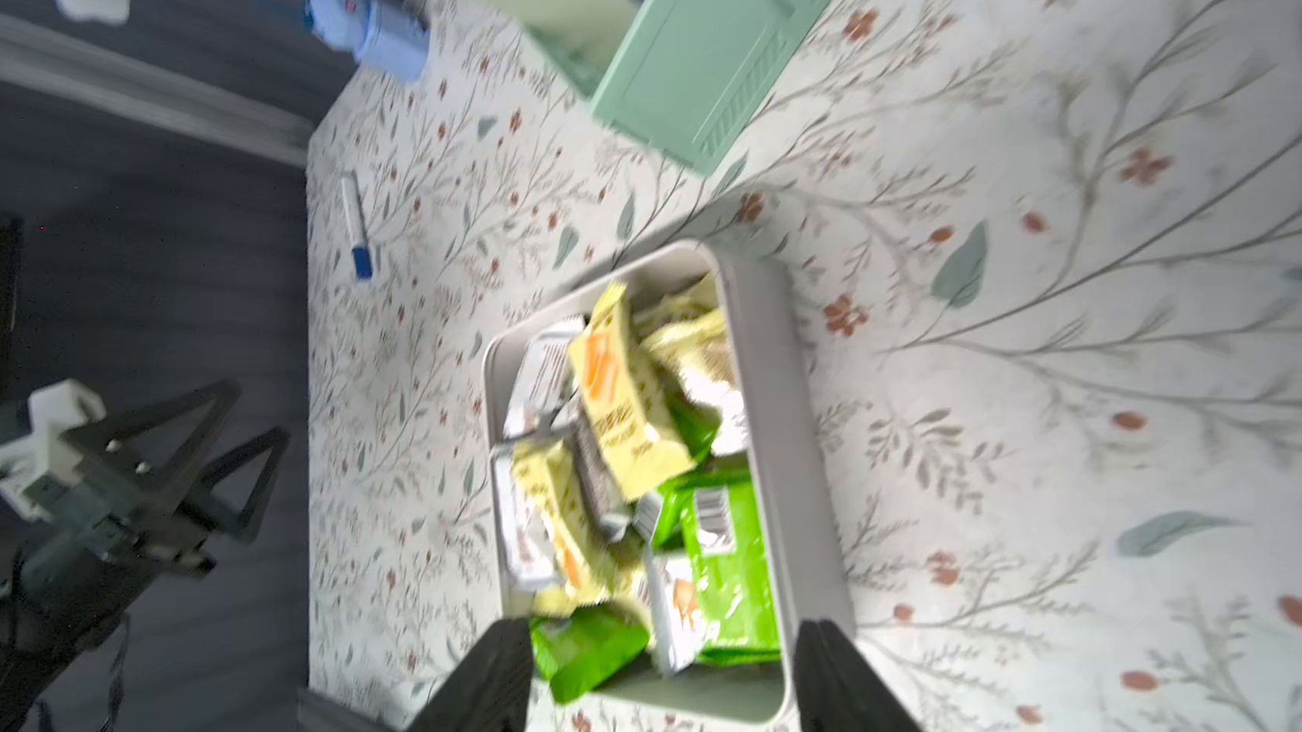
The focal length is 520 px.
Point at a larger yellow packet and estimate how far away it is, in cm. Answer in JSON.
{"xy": [641, 443], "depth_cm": 22.9}
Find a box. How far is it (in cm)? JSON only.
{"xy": [799, 523], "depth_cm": 21.9}
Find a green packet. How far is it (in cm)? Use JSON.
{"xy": [585, 644], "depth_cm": 26.0}
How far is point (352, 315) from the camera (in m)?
0.635
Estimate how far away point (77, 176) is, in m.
0.621
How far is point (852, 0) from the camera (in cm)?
24.4
